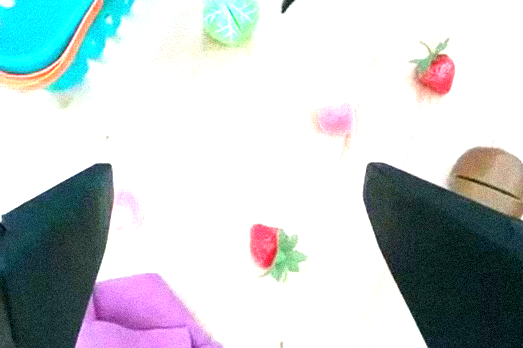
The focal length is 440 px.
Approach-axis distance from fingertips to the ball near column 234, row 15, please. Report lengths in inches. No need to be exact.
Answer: 11
